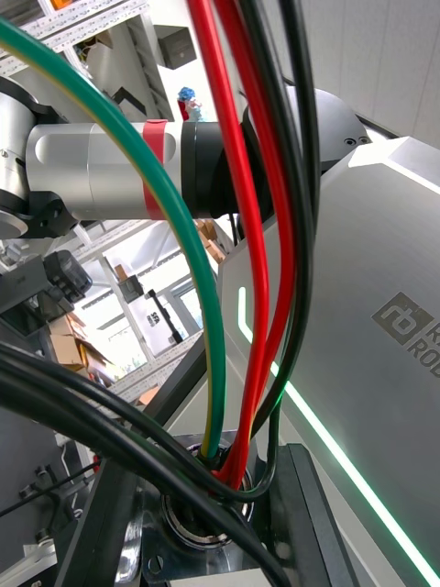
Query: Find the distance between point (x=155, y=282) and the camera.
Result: The camera is 3.65 metres from point (x=155, y=282).
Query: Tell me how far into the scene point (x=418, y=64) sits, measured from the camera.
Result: Close to 2.08 metres.
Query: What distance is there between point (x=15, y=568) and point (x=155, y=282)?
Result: Roughly 3.41 metres in a straight line.
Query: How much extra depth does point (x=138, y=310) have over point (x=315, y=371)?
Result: It's 3.43 metres deeper.
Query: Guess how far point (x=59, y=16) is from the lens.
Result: About 1.96 metres.
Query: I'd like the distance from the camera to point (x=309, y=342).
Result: About 0.16 metres.
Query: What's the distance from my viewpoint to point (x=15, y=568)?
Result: Somewhere near 0.29 metres.
